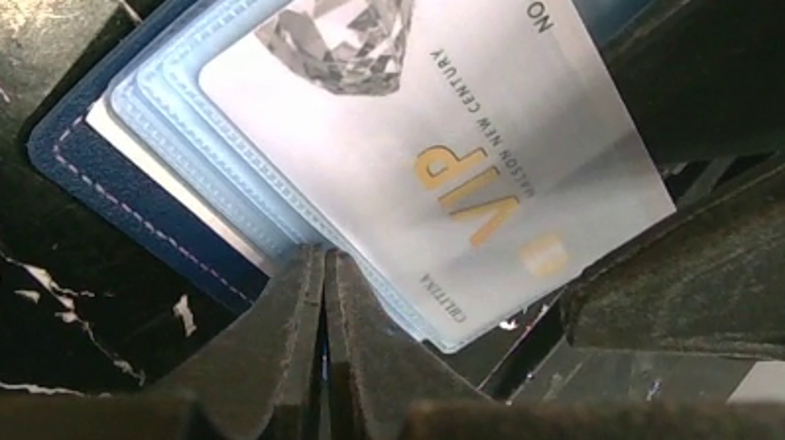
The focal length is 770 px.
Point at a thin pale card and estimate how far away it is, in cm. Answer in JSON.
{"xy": [431, 97], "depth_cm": 12.8}
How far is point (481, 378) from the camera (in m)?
0.212
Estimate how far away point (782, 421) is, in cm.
3.4
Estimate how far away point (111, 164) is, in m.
0.121
